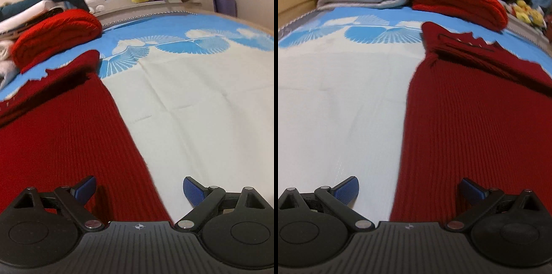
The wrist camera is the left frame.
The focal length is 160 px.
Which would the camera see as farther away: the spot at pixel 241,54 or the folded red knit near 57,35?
folded red knit near 57,35
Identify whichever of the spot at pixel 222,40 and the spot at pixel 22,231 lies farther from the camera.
spot at pixel 222,40
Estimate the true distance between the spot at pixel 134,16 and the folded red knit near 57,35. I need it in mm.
759
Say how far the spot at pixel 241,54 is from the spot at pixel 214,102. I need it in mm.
310
